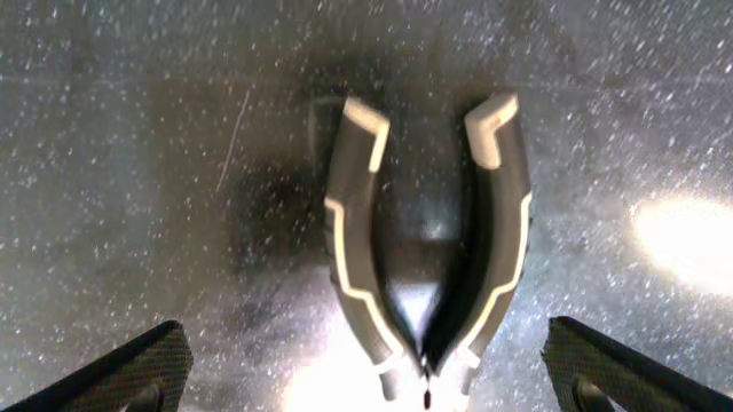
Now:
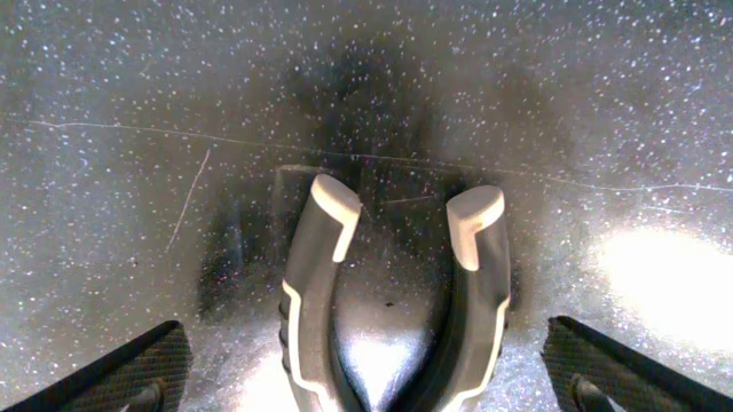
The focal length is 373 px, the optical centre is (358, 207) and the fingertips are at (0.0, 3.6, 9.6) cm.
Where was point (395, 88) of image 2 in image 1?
[408, 15]
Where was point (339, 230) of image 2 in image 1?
[373, 140]
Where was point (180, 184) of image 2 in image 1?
[225, 126]
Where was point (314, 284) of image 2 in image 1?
[355, 194]
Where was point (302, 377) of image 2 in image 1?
[351, 286]
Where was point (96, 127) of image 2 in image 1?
[149, 81]
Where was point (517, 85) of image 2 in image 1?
[518, 0]
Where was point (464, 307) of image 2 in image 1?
[490, 208]
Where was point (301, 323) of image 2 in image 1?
[346, 233]
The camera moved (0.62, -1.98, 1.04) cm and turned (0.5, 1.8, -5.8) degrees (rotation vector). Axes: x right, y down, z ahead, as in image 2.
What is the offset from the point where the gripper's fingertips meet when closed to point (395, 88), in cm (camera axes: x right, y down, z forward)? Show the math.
In image 1: (408, 15)
Lens distortion: small
With the camera's turn undone = (408, 15) rotated by (-0.5, -1.8, 5.8) degrees = (415, 25)
Shift in y = 25 - 88 = -63 px
Pixels from centre = 25 - 207 = -182 px
Depth = (focal length * move down - pixels from centre * move ahead) / shift = (373 * (-1.98) - (-182) * 1.04) / (-63) = (-738.54 - (-189.28)) / (-63) = -549.26 / (-63) = 8.7 cm
Right of the camera = (x - centre x) * depth / focal length = (395 - 358) * 8.7 / 373 = 0.9 cm
Down from the camera = (y - centre y) * depth / focal length = (88 - 207) * 8.7 / 373 = -2.8 cm
Offset = (right, down, depth) - fingertips = (0.9, -2.8, 8.7) - (0.0, 3.6, 9.6) = (0.9, -6.4, -0.9) cm
Would the fingertips close on that exact spot? no
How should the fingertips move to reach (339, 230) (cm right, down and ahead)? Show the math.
In image 1: (373, 140)
Lens distortion: small
With the camera's turn undone = (373, 140) rotated by (-0.5, -1.8, 5.8) degrees = (368, 145)
Shift in y = 145 - 230 = -85 px
Pixels from centre = 145 - 207 = -62 px
Depth = (focal length * move down - pixels from centre * move ahead) / shift = (373 * (-1.98) - (-62) * 1.04) / (-85) = (-738.54 - (-64.48)) / (-85) = -674.06 / (-85) = 7.9 cm
Right of the camera = (x - centre x) * depth / focal length = (339 - 358) * 7.9 / 373 = -0.4 cm
Down from the camera = (y - centre y) * depth / focal length = (230 - 207) * 7.9 / 373 = 0.5 cm
Offset = (right, down, depth) - fingertips = (-0.4, 0.5, 7.9) - (0.0, 3.6, 9.6) = (-0.4, -3.1, -1.7) cm
Would the fingertips close on that exact spot? no
